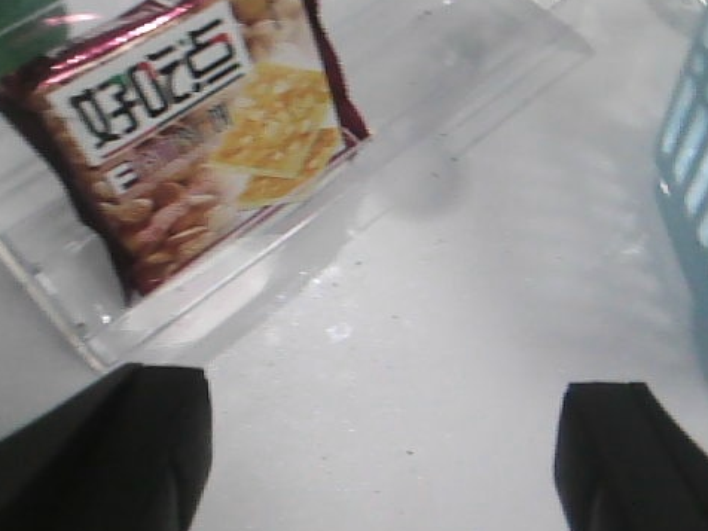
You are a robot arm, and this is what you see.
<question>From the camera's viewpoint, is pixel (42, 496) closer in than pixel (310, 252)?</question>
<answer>yes</answer>
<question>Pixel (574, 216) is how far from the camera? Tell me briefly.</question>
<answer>Judging by eye, pixel (574, 216) is 38.9 cm from the camera.</answer>
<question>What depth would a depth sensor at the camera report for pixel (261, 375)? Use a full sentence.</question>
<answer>Relative to the camera, pixel (261, 375) sits at a depth of 35.2 cm.</answer>
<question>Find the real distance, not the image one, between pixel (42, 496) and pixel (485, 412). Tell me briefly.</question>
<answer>As the crow flies, pixel (42, 496) to pixel (485, 412) is 27.7 cm.</answer>
